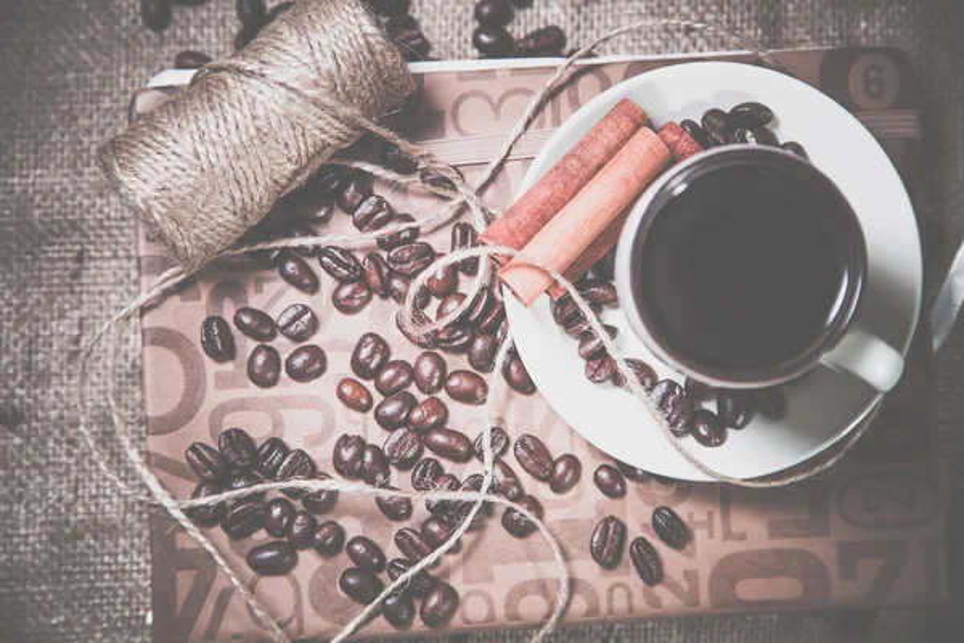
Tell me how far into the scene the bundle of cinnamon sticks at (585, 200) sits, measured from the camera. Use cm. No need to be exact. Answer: 33 cm
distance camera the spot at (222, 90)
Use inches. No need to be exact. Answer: 13 in
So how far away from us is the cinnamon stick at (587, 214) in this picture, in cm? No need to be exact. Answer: 32 cm
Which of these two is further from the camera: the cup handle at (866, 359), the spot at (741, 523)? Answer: The spot at (741, 523)
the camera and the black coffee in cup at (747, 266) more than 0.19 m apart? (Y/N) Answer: Y
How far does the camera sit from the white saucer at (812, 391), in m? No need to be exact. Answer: 0.33 m
